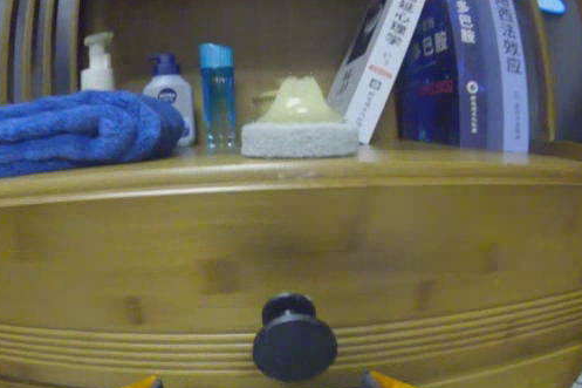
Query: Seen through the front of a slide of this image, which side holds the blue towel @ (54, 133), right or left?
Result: left
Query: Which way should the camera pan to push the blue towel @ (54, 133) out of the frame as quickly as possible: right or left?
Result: right
